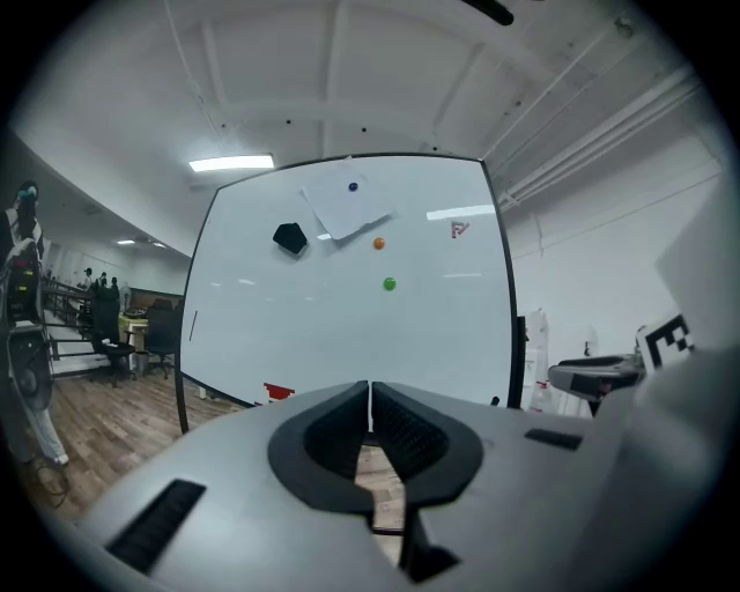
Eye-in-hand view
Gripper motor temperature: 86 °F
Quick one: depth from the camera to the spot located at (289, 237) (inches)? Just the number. 19.2
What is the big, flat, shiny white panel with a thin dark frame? It is a whiteboard.
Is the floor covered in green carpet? No, it looks like wood.
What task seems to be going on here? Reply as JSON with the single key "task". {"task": "working with items stuck on a whiteboard"}
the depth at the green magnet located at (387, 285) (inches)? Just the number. 18.1
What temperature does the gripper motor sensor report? The gripper motor temperature is 86 °F.
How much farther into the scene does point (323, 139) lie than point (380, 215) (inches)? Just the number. 69.2
